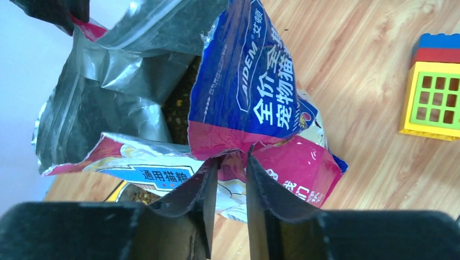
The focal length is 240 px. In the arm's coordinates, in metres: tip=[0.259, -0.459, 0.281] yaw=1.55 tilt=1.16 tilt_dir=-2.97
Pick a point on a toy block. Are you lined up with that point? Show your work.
Toy block: at (436, 48)
Going straight down, the gripper lands at: (232, 159)
Offset right in the picture ~ 0.202 m
Offset up in the picture ~ 0.167 m
Picture right, in the arm's axes = (cos(yaw), sin(yaw)) = (cos(1.55), sin(1.55)) = (0.021, 1.000)
Picture up, in the arm's axes = (-sin(yaw), cos(yaw)) = (-1.000, 0.021)
Move = offset right * picture right + offset up * picture up = 0.202 * (0.021, 1.000) + 0.167 * (-1.000, 0.021) = (-0.163, 0.206) m
New position = tip + move = (0.259, -0.459) + (-0.163, 0.206) = (0.096, -0.253) m
Length of the move = sqrt((-0.163)**2 + 0.206**2) = 0.263 m
Lined up (within 0.02 m)? 0.263 >= 0.02, so no
